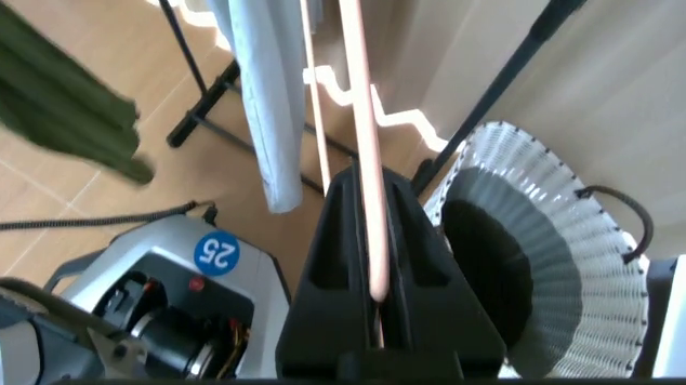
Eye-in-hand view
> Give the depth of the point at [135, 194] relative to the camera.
108.7 centimeters.
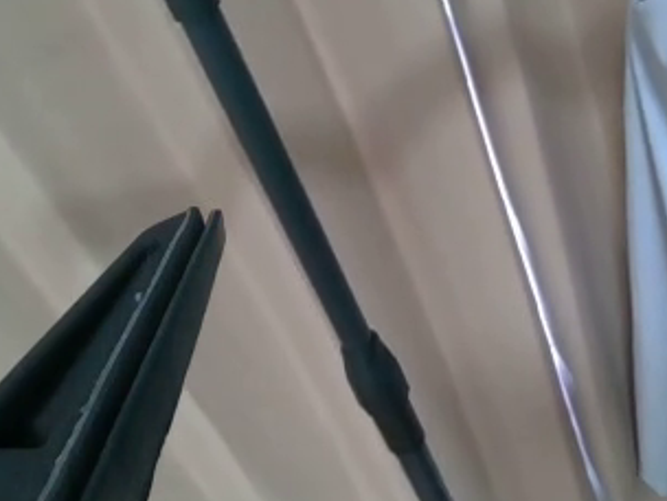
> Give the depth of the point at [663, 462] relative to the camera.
83.8 centimeters.
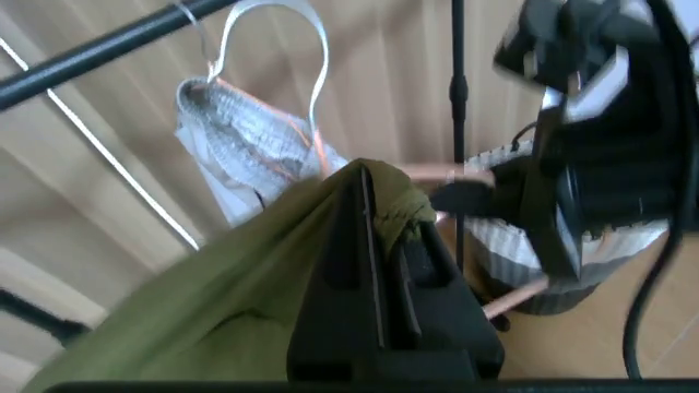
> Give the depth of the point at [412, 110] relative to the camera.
102.0 centimeters.
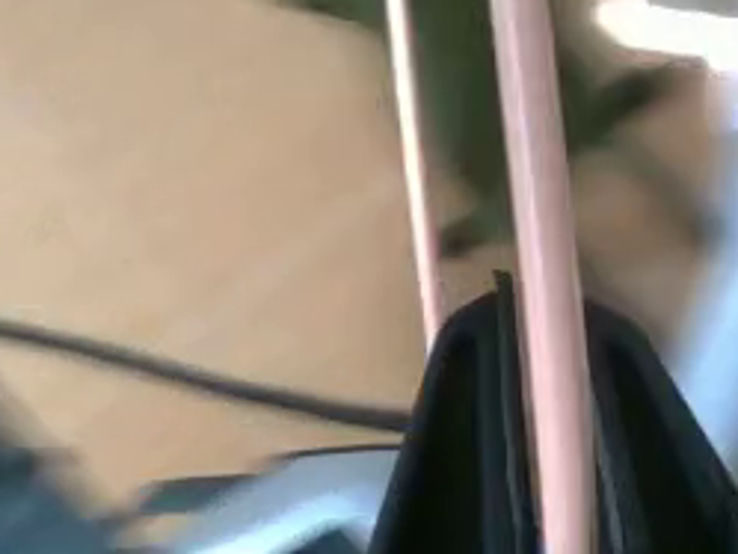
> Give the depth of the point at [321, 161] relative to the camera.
136.4 centimeters.
